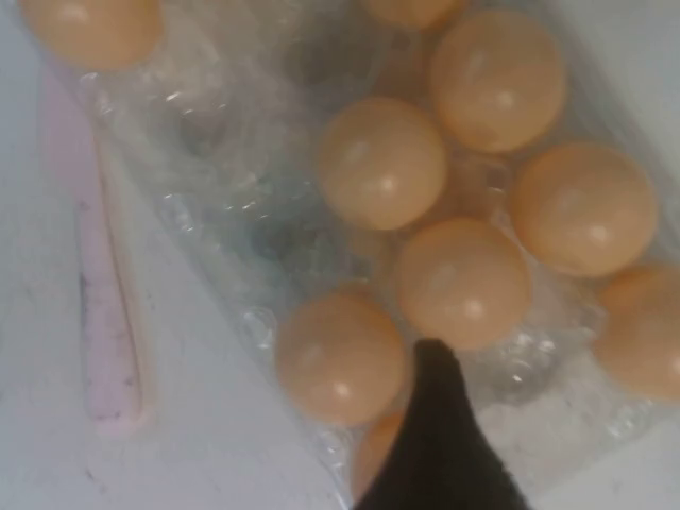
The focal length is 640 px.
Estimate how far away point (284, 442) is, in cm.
25.6
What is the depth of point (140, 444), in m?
0.259
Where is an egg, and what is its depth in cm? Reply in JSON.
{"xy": [584, 213], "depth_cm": 18.9}
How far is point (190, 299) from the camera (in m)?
0.254
